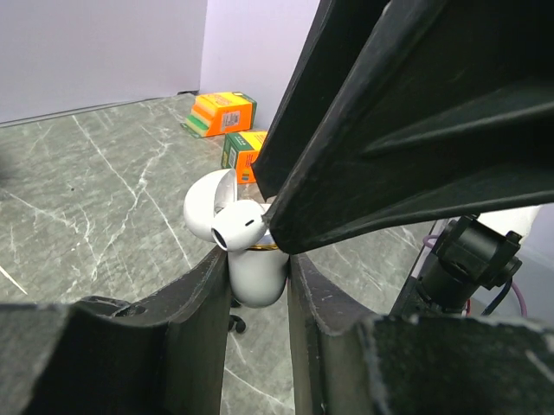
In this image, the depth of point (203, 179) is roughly 0.124 metres.
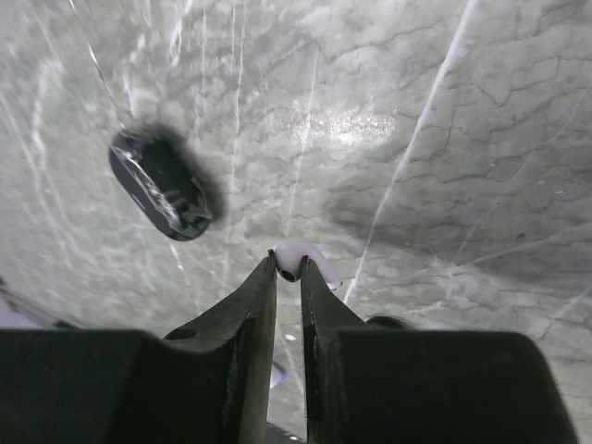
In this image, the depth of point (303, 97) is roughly 0.139 metres.
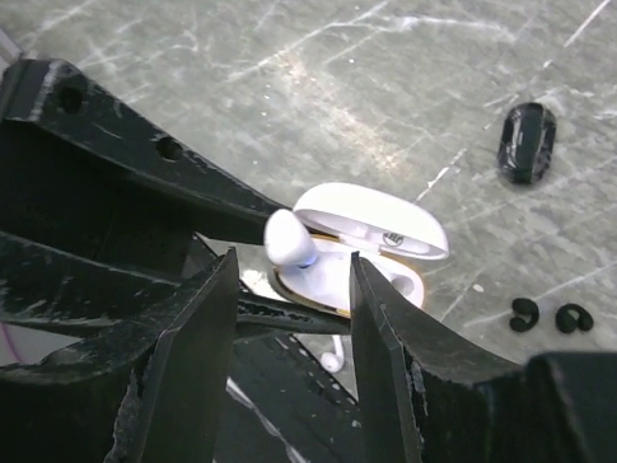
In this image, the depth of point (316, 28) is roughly 0.441 metres.
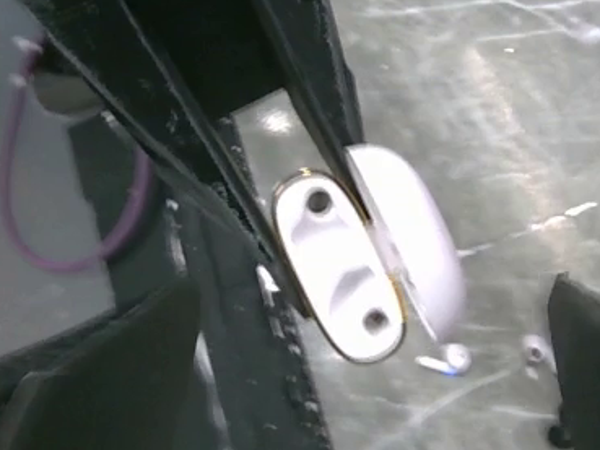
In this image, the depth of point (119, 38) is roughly 0.156 metres.
